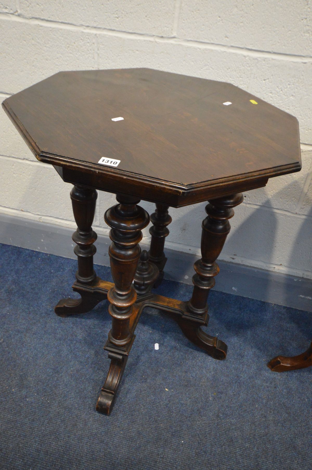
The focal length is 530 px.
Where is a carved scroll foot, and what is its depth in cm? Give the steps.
Pixel: (111, 383)
Edges: (102, 412), (120, 354)
Size in the image = √((120 − 102)² + (412 − 354)²) = 61 px
Physical size ≈ 16.0 cm
Depth = focal length × physical size / size in the image = 530 × 16.0 / 61 = 139.0 cm
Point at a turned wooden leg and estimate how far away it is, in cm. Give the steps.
Pixel: (122, 288)
Edges: (109, 412), (128, 196)
Size in the image = √((128 − 109)² + (412 − 196)²) = 217 px
Physical size ≈ 50.3 cm
Depth = focal length × physical size / size in the image = 530 × 50.3 / 217 = 122.9 cm
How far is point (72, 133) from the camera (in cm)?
107.2
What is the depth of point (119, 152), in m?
1.035
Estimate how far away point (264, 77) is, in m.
1.453
